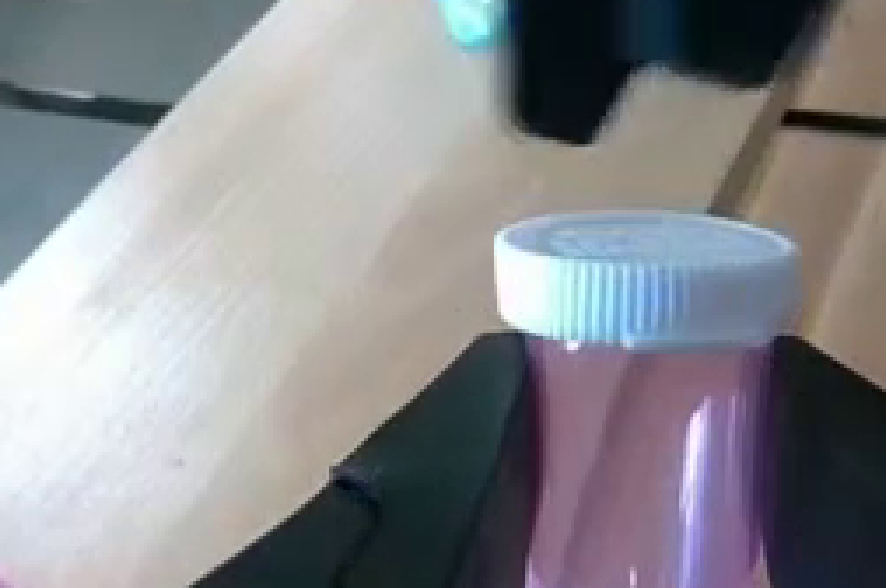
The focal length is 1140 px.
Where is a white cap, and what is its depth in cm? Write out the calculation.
Position in the image: (642, 285)
Edge pixels: (495, 280), (796, 280)
Size in pixels = 796 − 495 = 301 px
Physical size ≈ 2.9 cm
Depth = focal length × physical size / size in pixels = 1140 × 2.9 / 301 = 11.0 cm
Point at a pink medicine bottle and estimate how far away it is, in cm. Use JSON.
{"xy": [642, 502], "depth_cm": 10.5}
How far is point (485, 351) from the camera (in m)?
0.100
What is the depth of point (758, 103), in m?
0.298
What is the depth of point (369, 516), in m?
0.068
